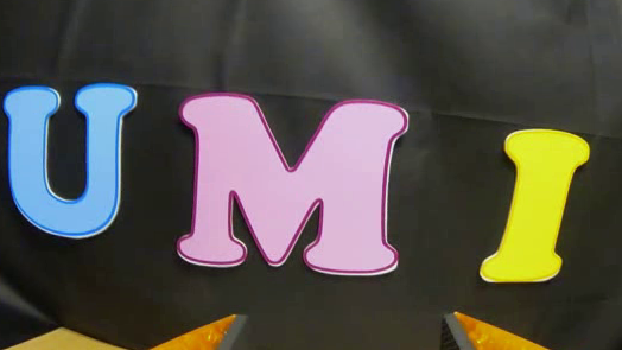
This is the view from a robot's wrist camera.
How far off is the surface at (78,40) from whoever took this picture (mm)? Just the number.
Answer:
614
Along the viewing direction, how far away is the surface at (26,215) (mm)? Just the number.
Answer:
617
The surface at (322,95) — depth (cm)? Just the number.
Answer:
57.4
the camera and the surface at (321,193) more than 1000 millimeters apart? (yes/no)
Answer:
no
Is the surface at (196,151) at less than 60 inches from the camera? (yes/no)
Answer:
yes
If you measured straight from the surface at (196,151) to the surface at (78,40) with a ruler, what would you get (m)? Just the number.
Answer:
0.378
